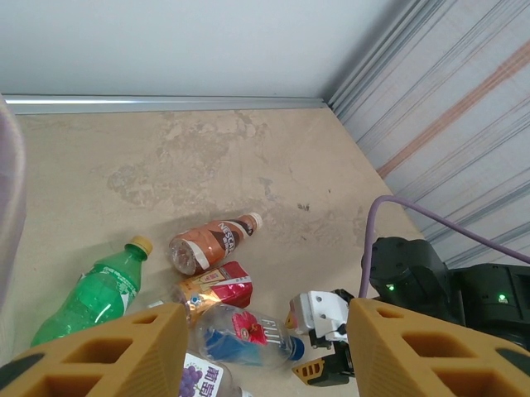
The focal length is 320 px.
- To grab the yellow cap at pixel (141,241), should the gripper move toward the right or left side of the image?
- left
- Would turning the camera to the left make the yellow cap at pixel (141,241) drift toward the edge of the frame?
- no
